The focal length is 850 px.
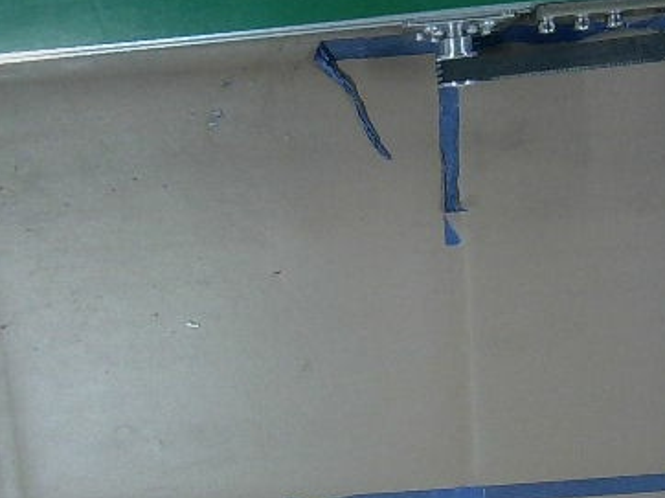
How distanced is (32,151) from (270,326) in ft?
0.490

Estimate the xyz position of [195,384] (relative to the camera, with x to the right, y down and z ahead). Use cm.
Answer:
(-7.3, 7.3, 46.0)

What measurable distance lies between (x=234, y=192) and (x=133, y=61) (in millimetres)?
80

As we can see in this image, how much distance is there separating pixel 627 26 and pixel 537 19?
0.040 m

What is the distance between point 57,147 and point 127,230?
5.3cm

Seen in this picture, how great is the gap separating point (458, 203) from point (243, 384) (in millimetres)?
149

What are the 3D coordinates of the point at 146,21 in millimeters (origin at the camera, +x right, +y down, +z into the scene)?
(-76, -94, 366)

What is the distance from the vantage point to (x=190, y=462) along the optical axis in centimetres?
46.6

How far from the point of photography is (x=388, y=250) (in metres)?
0.443

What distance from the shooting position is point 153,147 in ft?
1.463

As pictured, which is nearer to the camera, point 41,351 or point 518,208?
point 518,208

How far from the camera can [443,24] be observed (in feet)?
1.202

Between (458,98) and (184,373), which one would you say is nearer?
(458,98)

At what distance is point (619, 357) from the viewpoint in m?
0.441

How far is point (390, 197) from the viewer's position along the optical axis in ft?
1.443

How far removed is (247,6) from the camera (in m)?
0.363

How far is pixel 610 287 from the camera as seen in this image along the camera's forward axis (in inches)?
17.21

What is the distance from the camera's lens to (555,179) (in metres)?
0.433

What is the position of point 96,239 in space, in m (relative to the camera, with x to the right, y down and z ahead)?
(-0.121, -0.004, 0.454)

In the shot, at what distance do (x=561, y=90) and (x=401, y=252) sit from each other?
11.5cm
